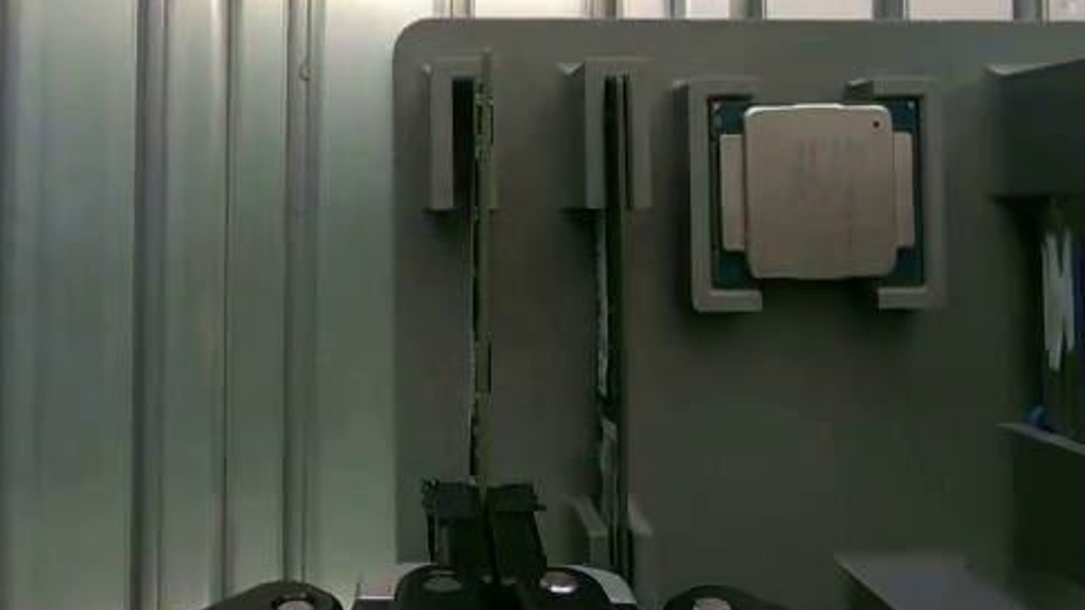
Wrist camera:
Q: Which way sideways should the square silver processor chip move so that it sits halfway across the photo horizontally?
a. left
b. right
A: a
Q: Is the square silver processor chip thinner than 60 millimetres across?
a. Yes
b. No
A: a
